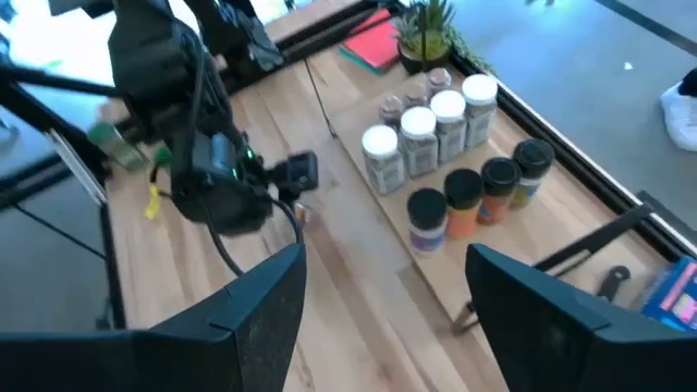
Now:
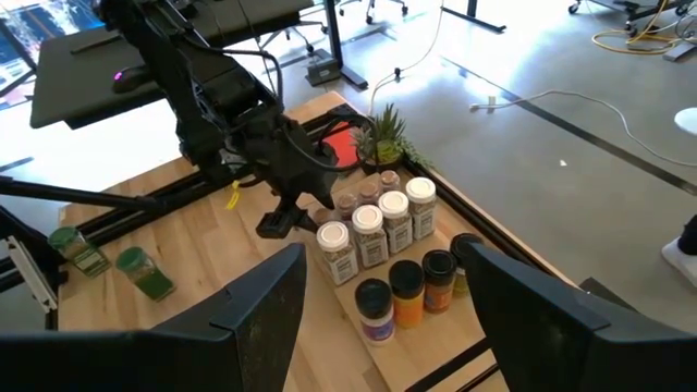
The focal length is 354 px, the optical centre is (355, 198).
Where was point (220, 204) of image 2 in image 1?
[251, 102]
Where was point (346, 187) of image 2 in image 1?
[390, 88]
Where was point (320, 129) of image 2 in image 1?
[358, 17]
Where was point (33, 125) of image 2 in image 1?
[52, 13]
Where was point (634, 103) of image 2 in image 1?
out of view
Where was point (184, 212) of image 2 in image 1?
hidden
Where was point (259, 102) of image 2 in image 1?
moved
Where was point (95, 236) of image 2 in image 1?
[131, 133]
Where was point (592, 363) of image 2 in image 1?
on the gripper
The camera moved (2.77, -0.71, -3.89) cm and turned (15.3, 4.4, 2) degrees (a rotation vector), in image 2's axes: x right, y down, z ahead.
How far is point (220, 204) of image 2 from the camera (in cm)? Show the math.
Match in image 1: (251, 102)
Lens distortion: small
Without the rotation = (251, 102) rotated by (-15.3, -4.4, -2) degrees = (223, 202)
Disparity in x = 223 - 220 = 3 px, too small to triangulate
Depth: about 78.8 cm
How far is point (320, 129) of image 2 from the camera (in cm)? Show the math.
Match in image 1: (358, 17)
Lens distortion: small
Without the rotation = (358, 17) rotated by (-15.3, -4.4, -2) degrees = (327, 124)
Disparity in x = 327 - 320 = 7 px, too small to triangulate
Depth: about 92.0 cm
